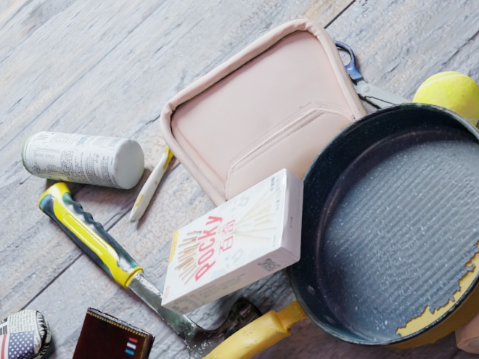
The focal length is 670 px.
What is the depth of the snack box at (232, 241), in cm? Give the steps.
Opposite edges: (163, 285), (302, 206)
True span ~ 14.4 cm
Apparent span = sqrt((302 - 163)**2 + (285 - 206)**2) = 160 px
Distance from the camera = focal length * true span / apparent span = 670 * 14.4 / 160 = 60.3 cm
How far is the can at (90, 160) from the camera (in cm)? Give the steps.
Opposite edges: (22, 149), (144, 166)
True span ~ 14.6 cm
Apparent span = sqrt((144 - 22)**2 + (166 - 149)**2) = 123 px
Distance from the camera = focal length * true span / apparent span = 670 * 14.6 / 123 = 79.5 cm
